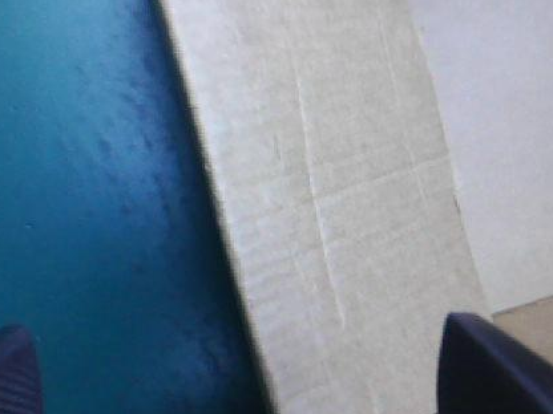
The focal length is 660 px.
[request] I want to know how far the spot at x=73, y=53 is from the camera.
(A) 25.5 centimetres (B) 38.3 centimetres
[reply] A
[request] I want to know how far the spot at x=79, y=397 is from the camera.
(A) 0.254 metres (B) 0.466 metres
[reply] A
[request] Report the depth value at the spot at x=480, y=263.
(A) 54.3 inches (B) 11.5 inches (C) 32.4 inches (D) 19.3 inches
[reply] B
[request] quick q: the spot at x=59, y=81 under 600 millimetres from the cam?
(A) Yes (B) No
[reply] A
